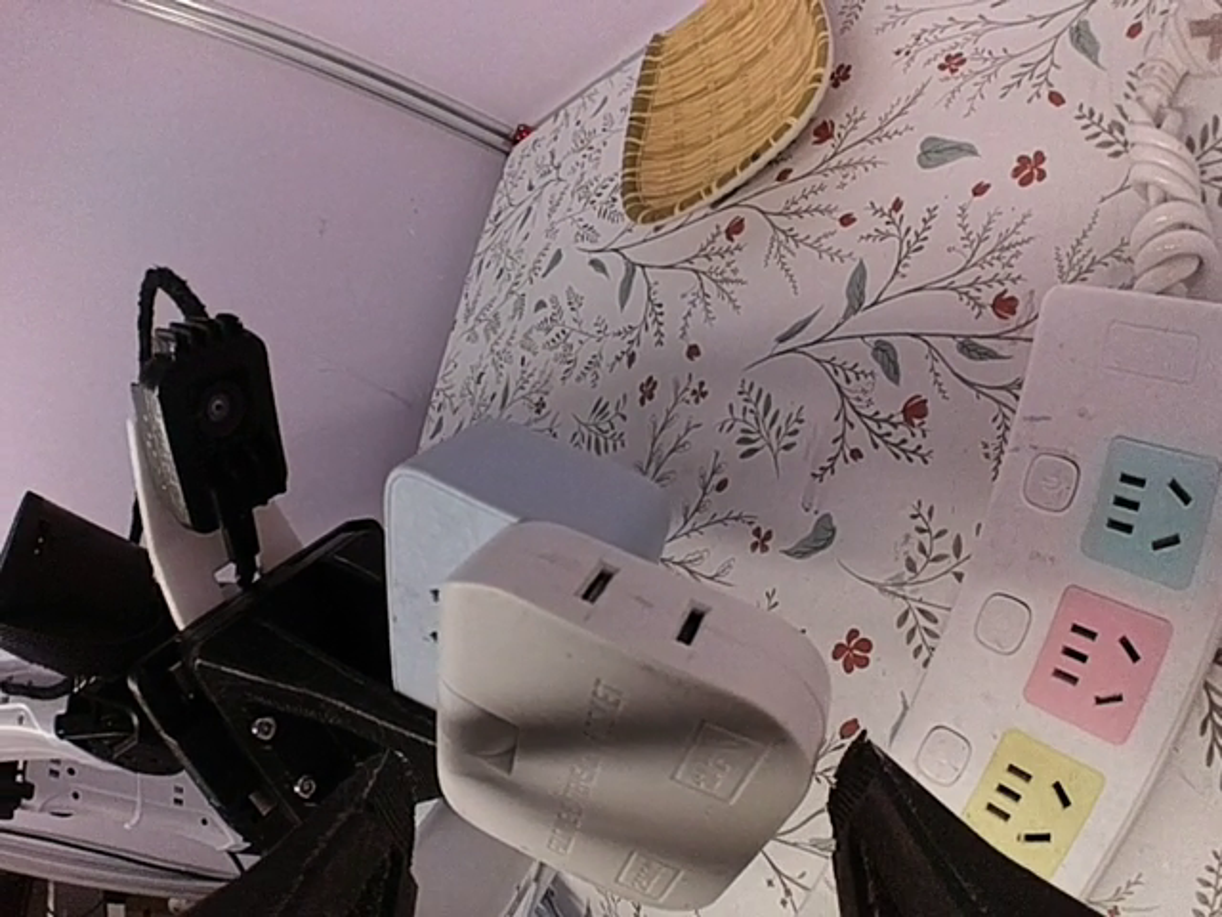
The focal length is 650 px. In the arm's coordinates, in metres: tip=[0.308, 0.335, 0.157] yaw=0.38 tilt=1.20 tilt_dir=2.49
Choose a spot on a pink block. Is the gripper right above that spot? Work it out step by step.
Pink block: at (1104, 648)
Spot straight below the gripper: (623, 788)
Error right in the image ~ 0.049 m
Error up in the image ~ 0.017 m
Image right, in the arm's axes = (cos(yaw), sin(yaw)) = (cos(0.38), sin(0.38)) = (0.929, 0.371)
Image up, in the arm's axes = (-sin(yaw), cos(yaw)) = (-0.371, 0.929)
Move = error right * image right + error up * image up = 0.049 * (0.929, 0.371) + 0.017 * (-0.371, 0.929) = (0.039, 0.034) m
Target = tip + move = (0.308, 0.335) + (0.039, 0.034) = (0.347, 0.369) m
Distance to move = sqrt(0.039**2 + 0.034**2) = 0.052 m
Lined up (within 0.02 m)? 0.052 >= 0.02, so no
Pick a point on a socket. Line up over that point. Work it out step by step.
Socket: at (1033, 801)
Spot straight below the gripper: (623, 788)
Error right in the image ~ 0.022 m
Error up in the image ~ -0.020 m
Image right, in the arm's axes = (cos(yaw), sin(yaw)) = (cos(0.38), sin(0.38)) = (0.929, 0.371)
Image up, in the arm's axes = (-sin(yaw), cos(yaw)) = (-0.371, 0.929)
Move = error right * image right + error up * image up = 0.022 * (0.929, 0.371) + (-0.020) * (-0.371, 0.929) = (0.028, -0.010) m
Target = tip + move = (0.308, 0.335) + (0.028, -0.010) = (0.336, 0.325) m
Distance to move = sqrt(0.028**2 + (-0.010)**2) = 0.030 m
Lined up before moving (within 0.02 m)? 0.030 >= 0.02, so no
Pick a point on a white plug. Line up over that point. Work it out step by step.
White plug: at (634, 715)
Spot straight below the gripper: (623, 788)
Error right in the image ~ 0.019 m
Error up in the image ~ 0.010 m
Image right, in the arm's axes = (cos(yaw), sin(yaw)) = (cos(0.38), sin(0.38)) = (0.929, 0.371)
Image up, in the arm's axes = (-sin(yaw), cos(yaw)) = (-0.371, 0.929)
Move = error right * image right + error up * image up = 0.019 * (0.929, 0.371) + 0.010 * (-0.371, 0.929) = (0.014, 0.016) m
Target = tip + move = (0.308, 0.335) + (0.014, 0.016) = (0.322, 0.351) m
Distance to move = sqrt(0.014**2 + 0.016**2) = 0.021 m
Lined up before moving (within 0.02 m)? 0.021 >= 0.02, so no
